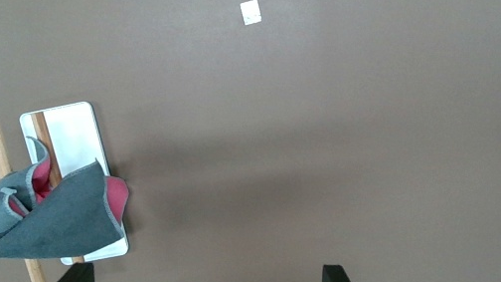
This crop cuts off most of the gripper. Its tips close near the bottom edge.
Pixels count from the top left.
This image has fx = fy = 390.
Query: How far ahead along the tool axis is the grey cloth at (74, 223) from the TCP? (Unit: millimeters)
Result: 263 millimeters in the pointing direction.
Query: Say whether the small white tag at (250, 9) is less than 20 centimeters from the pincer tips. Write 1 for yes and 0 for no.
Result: 0
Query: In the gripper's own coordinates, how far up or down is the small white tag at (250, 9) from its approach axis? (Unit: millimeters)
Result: It's 192 millimeters up.
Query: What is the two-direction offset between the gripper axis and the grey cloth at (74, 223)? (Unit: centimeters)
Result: Move 17.1 centimeters to the left and 7.1 centimeters down.
